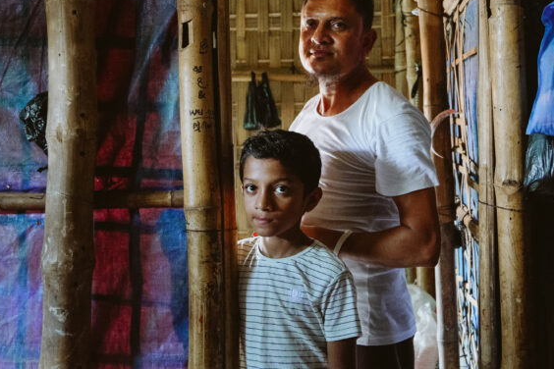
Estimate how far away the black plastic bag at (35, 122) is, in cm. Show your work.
Edges: (45, 91), (44, 154)
Actual size ≈ 27.2 cm
Size in pixels = √((45 − 44)² + (154 − 91)²) = 63 px
Focal length ≈ 470 px
Depth = focal length × actual size ÷ size in pixels = 470 × 27.2 ÷ 63 = 202.9 cm
